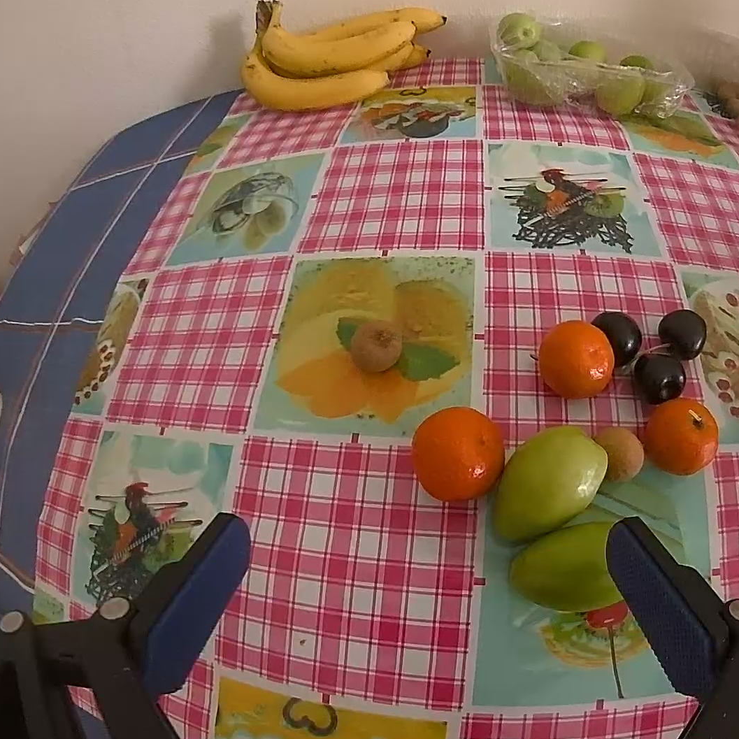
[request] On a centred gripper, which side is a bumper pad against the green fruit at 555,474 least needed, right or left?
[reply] left
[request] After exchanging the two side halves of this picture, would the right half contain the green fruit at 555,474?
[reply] no
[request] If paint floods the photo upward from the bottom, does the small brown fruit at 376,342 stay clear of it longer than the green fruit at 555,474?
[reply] yes
